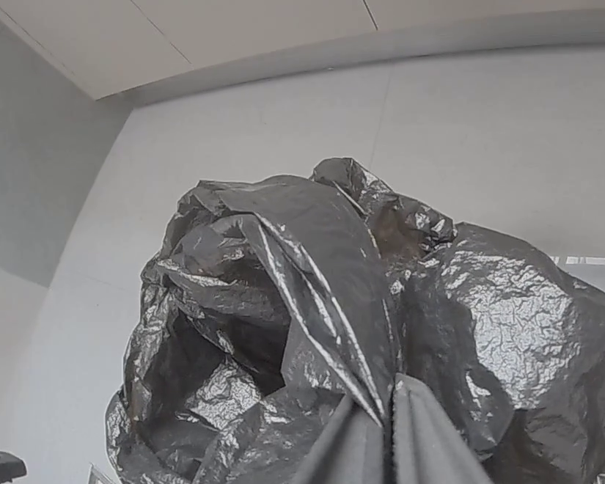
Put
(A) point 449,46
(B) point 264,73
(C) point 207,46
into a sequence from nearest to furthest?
(A) point 449,46 < (C) point 207,46 < (B) point 264,73

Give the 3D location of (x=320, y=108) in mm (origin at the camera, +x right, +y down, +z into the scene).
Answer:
(27, -228, 629)

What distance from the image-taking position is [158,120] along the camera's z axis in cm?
90.8

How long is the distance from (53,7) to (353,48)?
58.6 cm

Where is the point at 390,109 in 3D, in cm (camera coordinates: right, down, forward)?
(13.2, -20.2, 54.9)

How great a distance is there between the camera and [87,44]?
68.4 cm

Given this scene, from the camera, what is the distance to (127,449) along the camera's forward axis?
0.691ft

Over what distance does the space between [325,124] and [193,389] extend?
47.0 cm

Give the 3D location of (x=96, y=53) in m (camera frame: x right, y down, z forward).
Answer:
(-0.447, -0.370, 0.705)

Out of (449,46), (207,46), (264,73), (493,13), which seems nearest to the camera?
(493,13)

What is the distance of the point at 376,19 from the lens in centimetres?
45.0

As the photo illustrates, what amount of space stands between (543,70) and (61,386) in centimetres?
103.5

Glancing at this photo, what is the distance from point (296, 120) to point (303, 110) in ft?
0.074

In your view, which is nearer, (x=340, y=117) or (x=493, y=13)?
(x=493, y=13)

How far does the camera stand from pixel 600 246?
335mm

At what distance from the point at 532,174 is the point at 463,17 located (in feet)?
0.721

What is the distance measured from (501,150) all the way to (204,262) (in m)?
0.399

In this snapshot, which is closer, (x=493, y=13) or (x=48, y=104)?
(x=493, y=13)

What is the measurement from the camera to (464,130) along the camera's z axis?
0.470 metres

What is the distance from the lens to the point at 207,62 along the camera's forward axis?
0.648m

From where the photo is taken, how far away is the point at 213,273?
8.37 inches

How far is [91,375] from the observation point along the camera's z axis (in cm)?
68.4

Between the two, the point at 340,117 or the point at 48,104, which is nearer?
the point at 340,117
